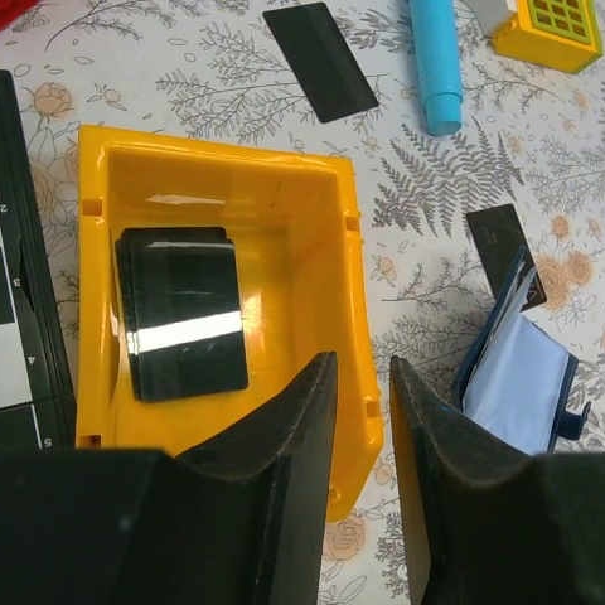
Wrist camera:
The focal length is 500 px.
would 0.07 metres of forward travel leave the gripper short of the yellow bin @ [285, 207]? yep
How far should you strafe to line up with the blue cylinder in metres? right 0.051
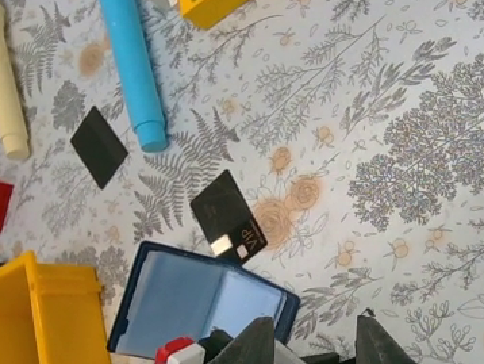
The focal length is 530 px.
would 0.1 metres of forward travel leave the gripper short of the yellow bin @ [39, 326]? yep
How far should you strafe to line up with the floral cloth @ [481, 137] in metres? right 0.118
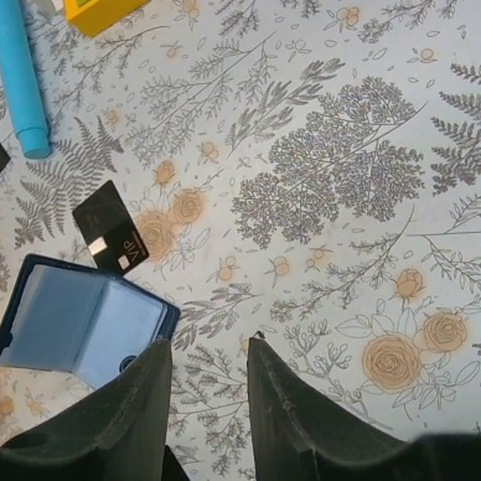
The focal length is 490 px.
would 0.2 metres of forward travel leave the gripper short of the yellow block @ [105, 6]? yep
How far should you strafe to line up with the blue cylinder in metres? left 0.189
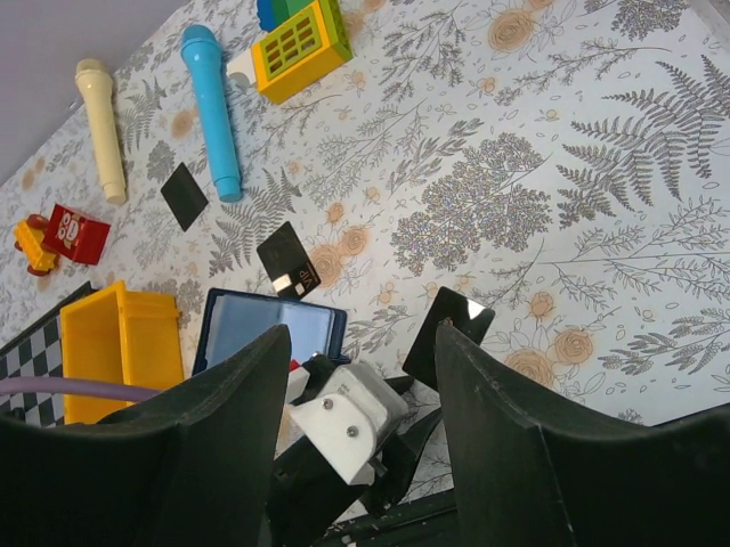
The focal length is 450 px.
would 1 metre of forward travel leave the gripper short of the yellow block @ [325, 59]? nope
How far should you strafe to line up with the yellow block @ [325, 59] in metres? left 0.042
